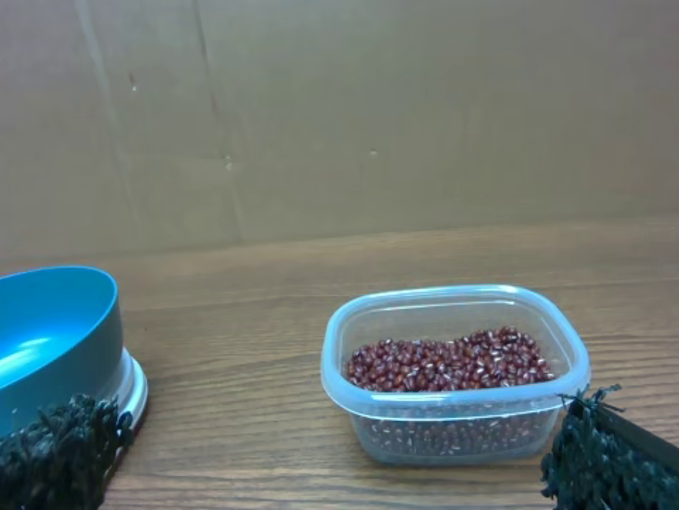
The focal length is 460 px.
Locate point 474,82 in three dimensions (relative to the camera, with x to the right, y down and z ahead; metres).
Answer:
(0.161, -0.204, 0.543)

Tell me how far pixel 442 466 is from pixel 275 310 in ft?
0.793

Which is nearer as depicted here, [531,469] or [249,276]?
[531,469]

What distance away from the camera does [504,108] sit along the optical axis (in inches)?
21.79

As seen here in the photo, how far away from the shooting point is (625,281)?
457 millimetres

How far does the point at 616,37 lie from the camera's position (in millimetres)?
512

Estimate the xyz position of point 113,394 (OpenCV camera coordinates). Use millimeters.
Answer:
(-160, 99, 326)

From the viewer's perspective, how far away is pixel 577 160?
577 mm

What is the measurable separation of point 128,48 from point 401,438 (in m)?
0.531

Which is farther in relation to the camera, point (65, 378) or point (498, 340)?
point (498, 340)

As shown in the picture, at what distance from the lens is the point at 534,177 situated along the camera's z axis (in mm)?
590

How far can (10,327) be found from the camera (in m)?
0.373

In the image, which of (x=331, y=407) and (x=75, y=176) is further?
(x=75, y=176)

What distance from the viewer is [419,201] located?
61.2cm

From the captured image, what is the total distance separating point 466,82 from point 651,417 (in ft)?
1.304

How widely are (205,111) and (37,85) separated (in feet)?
0.691

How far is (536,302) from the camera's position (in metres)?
0.315
